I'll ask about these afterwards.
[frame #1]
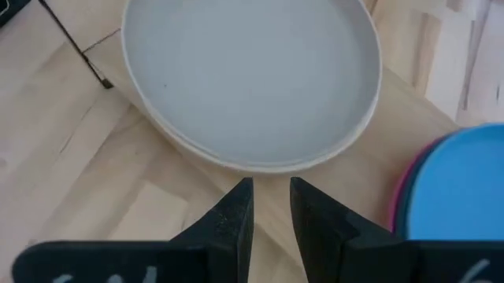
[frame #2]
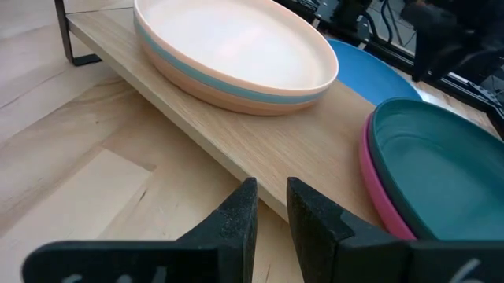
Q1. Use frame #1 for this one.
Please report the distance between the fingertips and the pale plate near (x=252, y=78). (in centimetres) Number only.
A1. 11

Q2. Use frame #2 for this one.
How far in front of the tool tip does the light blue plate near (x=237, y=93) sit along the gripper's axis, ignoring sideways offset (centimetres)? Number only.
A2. 9

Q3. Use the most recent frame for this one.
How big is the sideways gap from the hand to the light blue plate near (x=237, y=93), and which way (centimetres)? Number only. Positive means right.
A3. -2

